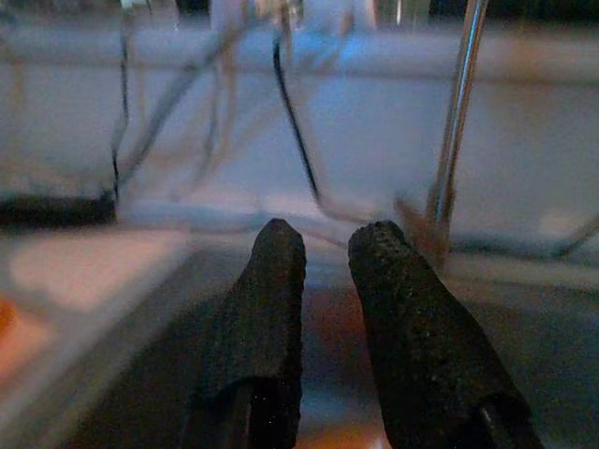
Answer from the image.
Compute the depth of the spot at pixel (578, 52) in camera coordinates. Give it in m. Tell me briefly. Roughly 0.342 m.
Give the depth of the spot at pixel (523, 310) relative to the camera. Give it in m. Tell me briefly. 0.352 m, roughly.
camera to the spot at pixel (47, 241) distance pls
Give it in m. Tell me briefly. Around 0.441 m.
Next, the distance between the spot at pixel (523, 310) and the spot at pixel (578, 52). Give it in m. Tell me briefly. 0.244 m or so.
